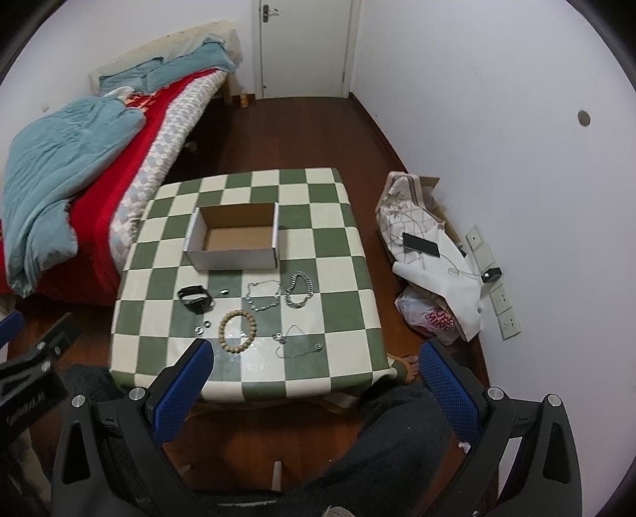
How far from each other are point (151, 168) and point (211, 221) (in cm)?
43.4

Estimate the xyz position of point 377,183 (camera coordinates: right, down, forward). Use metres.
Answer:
(0.354, -0.504, 1.326)

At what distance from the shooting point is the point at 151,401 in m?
0.057

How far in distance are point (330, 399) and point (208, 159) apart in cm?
154.4

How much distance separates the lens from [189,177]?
1267 mm

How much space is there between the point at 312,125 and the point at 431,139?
3.350 ft

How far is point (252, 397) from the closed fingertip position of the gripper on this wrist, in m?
0.314

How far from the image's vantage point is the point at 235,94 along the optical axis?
182.7cm

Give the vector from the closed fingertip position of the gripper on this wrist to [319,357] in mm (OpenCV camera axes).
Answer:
(4, 112, 271)

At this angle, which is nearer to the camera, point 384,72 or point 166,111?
point 166,111

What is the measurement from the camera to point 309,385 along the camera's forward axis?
1.229ft

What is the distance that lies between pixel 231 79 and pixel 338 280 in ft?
7.567

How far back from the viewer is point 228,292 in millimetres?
451

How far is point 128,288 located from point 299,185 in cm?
49.9

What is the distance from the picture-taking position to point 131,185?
22.71 inches

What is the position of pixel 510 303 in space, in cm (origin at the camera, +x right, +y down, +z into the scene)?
(64.5, 10.9, 61.9)

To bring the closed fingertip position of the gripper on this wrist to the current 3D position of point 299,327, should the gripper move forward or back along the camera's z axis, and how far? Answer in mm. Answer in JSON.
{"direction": "forward", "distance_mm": 296}

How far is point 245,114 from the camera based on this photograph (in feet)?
5.720

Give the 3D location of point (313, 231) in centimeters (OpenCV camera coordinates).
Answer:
(-0.7, -8.6, 53.8)

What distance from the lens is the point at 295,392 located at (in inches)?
14.59

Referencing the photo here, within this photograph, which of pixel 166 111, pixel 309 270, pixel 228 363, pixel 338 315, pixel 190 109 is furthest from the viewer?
pixel 190 109

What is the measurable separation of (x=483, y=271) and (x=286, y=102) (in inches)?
84.77

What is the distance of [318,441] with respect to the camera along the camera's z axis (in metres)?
0.651

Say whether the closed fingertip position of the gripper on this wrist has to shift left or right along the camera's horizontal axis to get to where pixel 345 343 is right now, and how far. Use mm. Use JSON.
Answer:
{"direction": "right", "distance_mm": 50}

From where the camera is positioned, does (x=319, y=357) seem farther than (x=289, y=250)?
No

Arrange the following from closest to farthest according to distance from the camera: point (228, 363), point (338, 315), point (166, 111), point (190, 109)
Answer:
point (228, 363) → point (338, 315) → point (166, 111) → point (190, 109)

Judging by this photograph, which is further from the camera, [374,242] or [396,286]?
[374,242]
